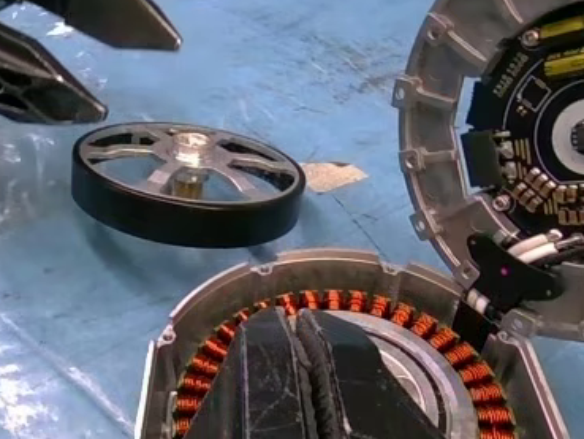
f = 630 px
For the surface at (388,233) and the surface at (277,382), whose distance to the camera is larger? surface at (388,233)
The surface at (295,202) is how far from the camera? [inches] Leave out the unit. 8.5
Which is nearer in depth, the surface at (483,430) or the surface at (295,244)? surface at (483,430)
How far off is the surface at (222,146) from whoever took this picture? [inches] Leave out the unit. 9.7
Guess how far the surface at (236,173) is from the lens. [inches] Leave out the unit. 8.6
